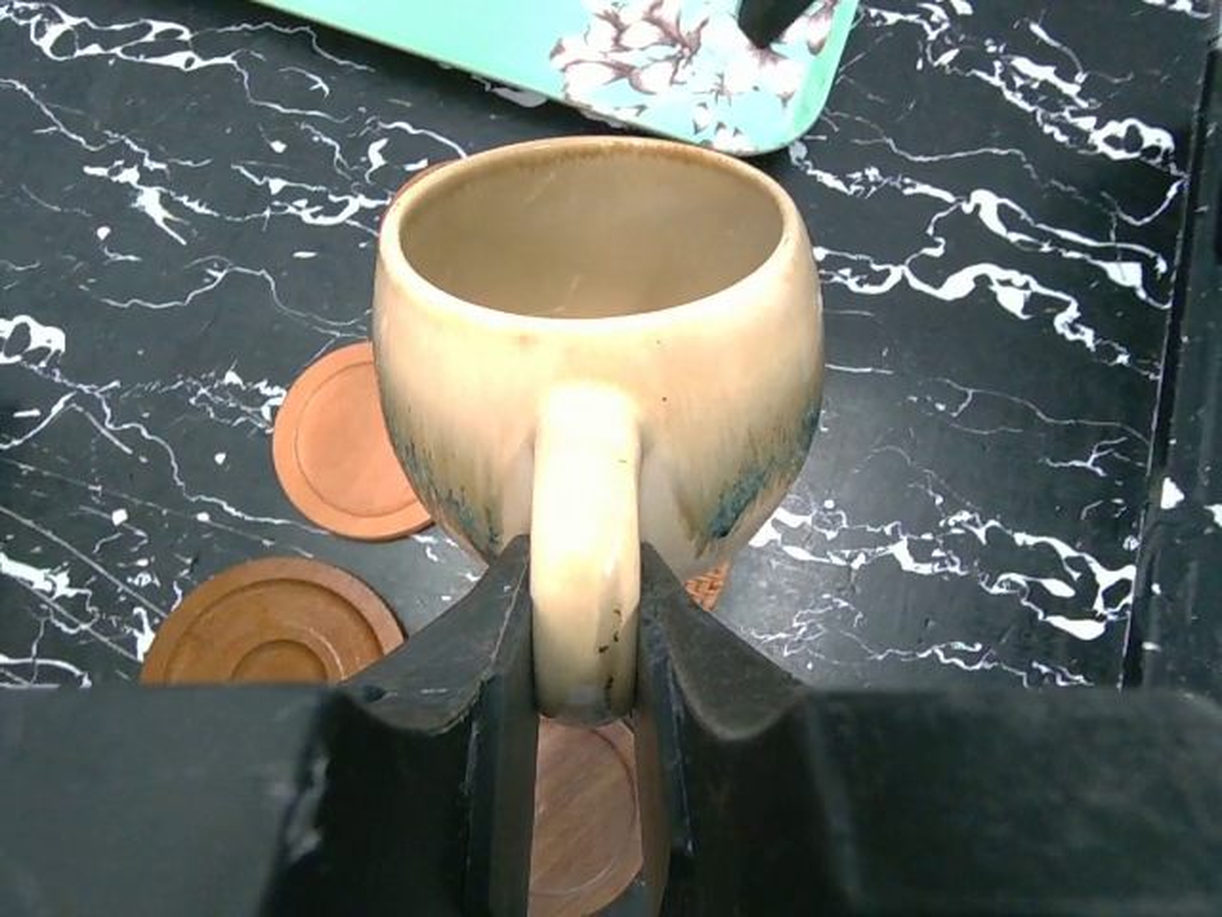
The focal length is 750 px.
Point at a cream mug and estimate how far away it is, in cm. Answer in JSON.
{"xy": [516, 319], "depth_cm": 12.5}
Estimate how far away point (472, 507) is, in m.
0.15
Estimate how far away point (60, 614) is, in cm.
31.4
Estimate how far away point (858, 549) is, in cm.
33.5
